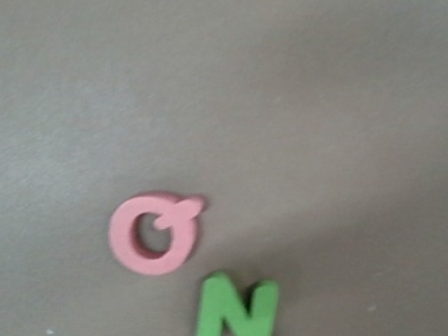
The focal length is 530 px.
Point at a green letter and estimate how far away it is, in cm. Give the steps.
Position in the image: (222, 305)
Edge pixels: (199, 309), (273, 320)
Apparent size = √((273 - 199)² + (320 - 309)²) = 75 px
True size ≈ 3.0 cm
Depth = focal length · true size / apparent size = 530 · 3.0 / 75 = 21.2 cm
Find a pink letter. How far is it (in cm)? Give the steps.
Position in the image: (177, 213)
Edge pixels: (110, 228), (195, 238)
Apparent size = √((195 - 110)² + (238 - 228)²) = 86 px
True size ≈ 3.3 cm
Depth = focal length · true size / apparent size = 530 · 3.3 / 86 = 20.3 cm
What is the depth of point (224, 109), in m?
0.20
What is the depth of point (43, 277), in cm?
21.7
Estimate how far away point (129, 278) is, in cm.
21.7
